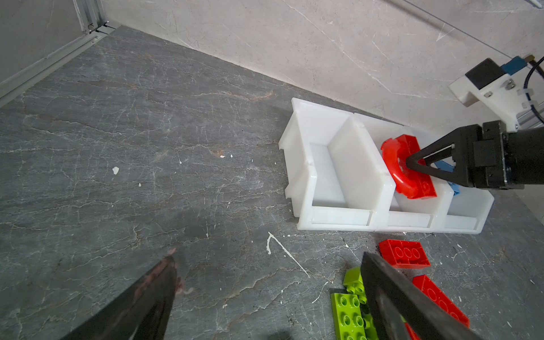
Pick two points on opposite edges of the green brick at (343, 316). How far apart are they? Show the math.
Real span ≈ 3.1 cm
Opposite edges: (333, 318), (361, 315)
Apparent span = √((361 − 333)² + (318 − 315)²) = 28 px
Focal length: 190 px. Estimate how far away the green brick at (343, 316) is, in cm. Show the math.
Distance from the camera = focal length × real span / apparent span = 190 × 3.1 / 28 = 21.0 cm
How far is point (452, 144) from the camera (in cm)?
24.2
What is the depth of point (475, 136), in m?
0.219
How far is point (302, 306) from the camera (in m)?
0.210
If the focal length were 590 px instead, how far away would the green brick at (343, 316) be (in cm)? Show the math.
Distance from the camera = focal length × real span / apparent span = 590 × 3.1 / 28 = 65.3 cm
